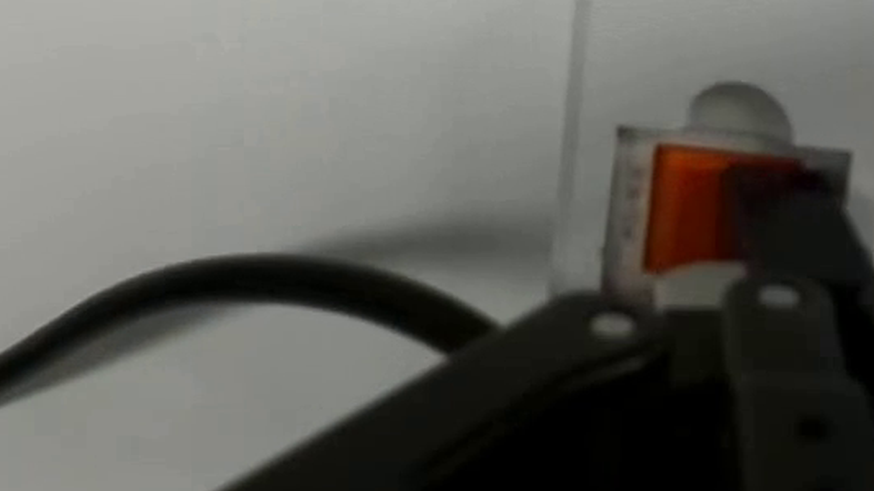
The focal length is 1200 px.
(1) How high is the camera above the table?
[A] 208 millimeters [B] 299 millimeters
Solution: [A]
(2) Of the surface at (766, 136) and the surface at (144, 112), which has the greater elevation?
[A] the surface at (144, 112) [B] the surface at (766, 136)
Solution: [B]
